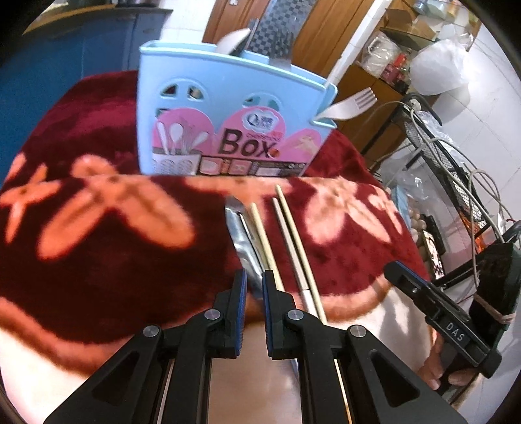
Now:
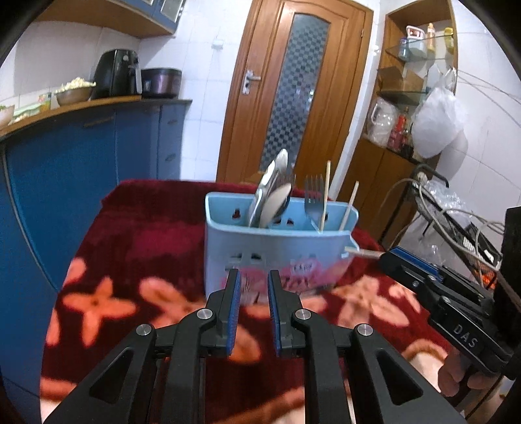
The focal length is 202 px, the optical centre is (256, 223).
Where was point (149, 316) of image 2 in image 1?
[70, 192]
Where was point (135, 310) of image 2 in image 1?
[58, 189]
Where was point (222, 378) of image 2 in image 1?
[137, 268]
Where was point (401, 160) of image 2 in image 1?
[393, 92]
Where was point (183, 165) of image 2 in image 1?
hidden
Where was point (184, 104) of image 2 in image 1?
[164, 14]
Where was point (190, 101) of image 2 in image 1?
[171, 11]
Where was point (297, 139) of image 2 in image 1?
hidden
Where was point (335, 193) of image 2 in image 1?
hidden
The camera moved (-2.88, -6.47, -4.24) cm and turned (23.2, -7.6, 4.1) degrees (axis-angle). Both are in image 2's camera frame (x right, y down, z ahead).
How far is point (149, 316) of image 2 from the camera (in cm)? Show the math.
Same point in image 1: (70, 192)
Lens distortion: too large to triangulate
Depth ≈ 17.8 cm
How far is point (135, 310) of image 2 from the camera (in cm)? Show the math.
Same point in image 1: (58, 189)
Lens distortion: too large to triangulate
Depth ≈ 17.8 cm
